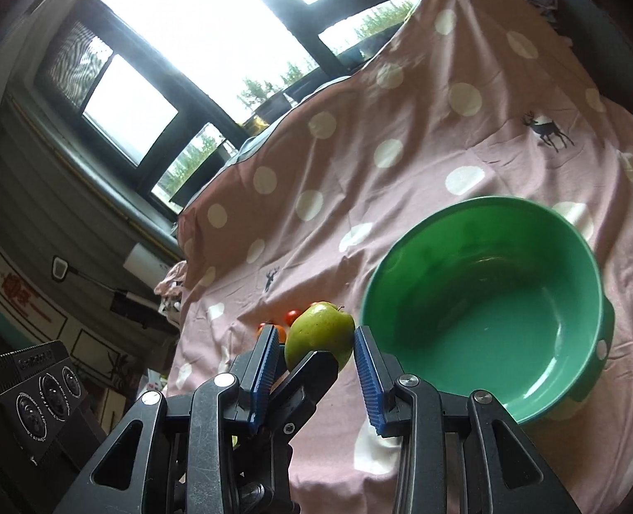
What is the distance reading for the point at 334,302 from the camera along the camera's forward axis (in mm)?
358

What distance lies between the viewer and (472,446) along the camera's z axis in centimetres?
5.0

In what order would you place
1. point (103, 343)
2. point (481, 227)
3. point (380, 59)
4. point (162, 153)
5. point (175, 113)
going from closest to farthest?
1. point (481, 227)
2. point (380, 59)
3. point (175, 113)
4. point (162, 153)
5. point (103, 343)

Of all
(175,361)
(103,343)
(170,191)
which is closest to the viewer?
(175,361)

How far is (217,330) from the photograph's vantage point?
0.49 metres

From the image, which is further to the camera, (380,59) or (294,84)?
(294,84)

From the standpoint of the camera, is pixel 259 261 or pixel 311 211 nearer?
pixel 311 211

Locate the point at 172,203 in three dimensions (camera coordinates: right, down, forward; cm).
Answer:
(-89.3, -34.0, 138.0)

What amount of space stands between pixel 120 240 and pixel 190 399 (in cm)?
152.7

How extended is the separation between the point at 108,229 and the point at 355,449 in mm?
1538

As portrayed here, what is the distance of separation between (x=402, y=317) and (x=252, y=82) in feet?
4.26

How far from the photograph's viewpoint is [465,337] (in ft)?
0.69

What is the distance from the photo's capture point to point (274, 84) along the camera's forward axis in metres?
1.06

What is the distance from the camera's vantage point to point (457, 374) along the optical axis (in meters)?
0.19

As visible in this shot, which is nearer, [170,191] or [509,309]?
[509,309]

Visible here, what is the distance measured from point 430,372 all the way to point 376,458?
9.7cm

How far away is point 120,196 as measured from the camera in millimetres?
1024

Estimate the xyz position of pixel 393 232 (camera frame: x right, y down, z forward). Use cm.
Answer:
(11.3, -3.7, 36.2)

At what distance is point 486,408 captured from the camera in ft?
0.19

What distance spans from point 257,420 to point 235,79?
1386 millimetres

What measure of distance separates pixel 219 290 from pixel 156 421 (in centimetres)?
62.4

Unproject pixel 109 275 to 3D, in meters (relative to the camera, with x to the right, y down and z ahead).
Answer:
(-1.386, 0.108, 1.294)

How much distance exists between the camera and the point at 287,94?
1106mm
